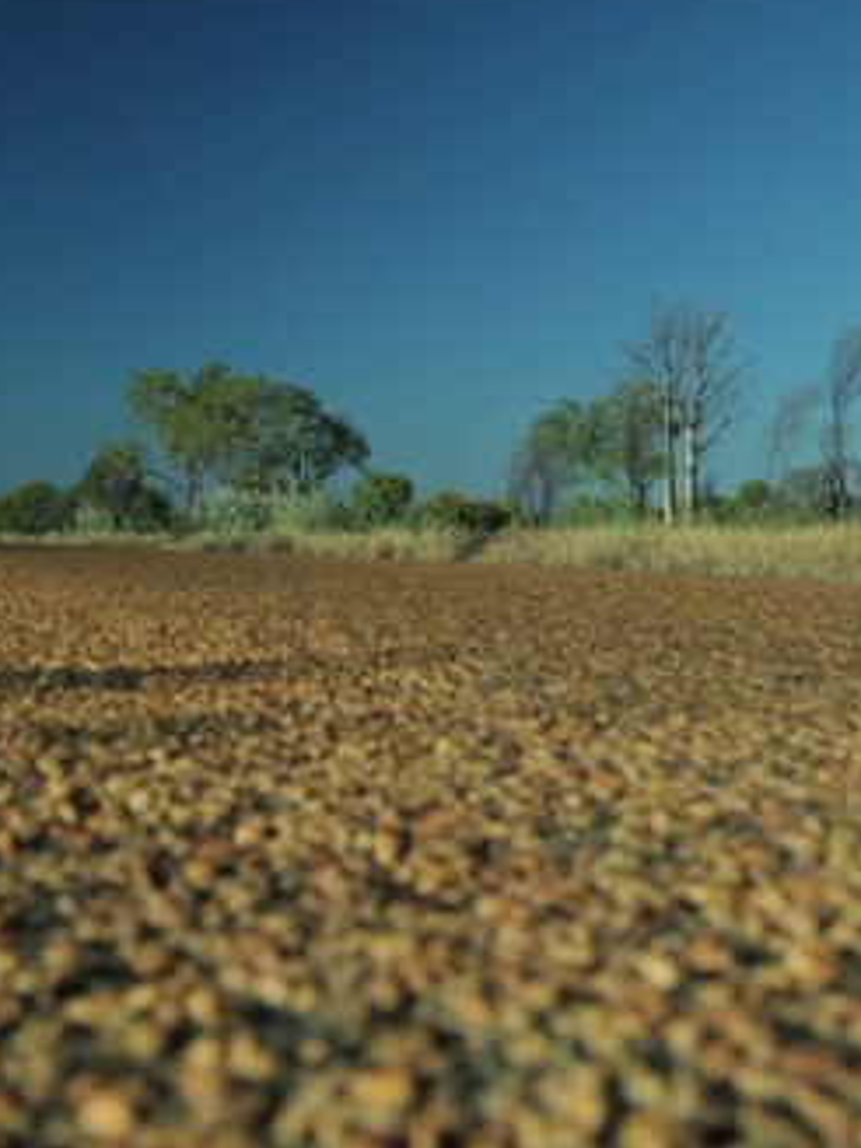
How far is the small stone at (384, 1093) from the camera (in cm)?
70.0
